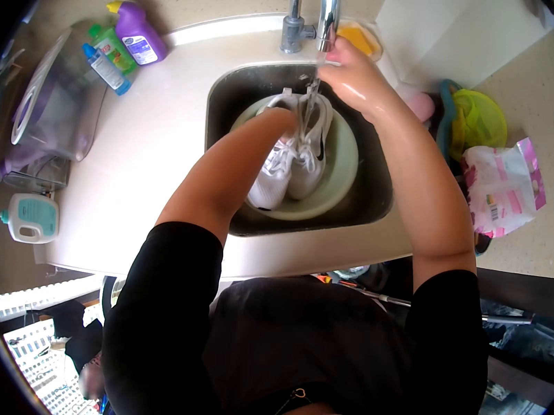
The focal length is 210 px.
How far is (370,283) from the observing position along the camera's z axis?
98.2 centimetres

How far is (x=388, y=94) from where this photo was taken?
16.2cm

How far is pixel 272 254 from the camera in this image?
376 mm

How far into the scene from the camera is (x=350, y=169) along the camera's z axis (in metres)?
0.500

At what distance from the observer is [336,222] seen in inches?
21.34

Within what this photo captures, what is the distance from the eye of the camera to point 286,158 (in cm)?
47.0

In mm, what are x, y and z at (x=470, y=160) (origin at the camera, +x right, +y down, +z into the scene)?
(374, -89, 278)

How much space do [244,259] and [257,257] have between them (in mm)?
23

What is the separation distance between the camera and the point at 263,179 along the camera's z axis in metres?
0.465

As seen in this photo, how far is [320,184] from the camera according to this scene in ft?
1.829

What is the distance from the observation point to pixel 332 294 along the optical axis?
0.245 meters

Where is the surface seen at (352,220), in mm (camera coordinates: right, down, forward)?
(200, 35, 545)

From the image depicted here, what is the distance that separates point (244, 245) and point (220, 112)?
1.096ft

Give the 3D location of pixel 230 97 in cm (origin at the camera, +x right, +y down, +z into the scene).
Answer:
(-12.4, -28.0, 48.8)
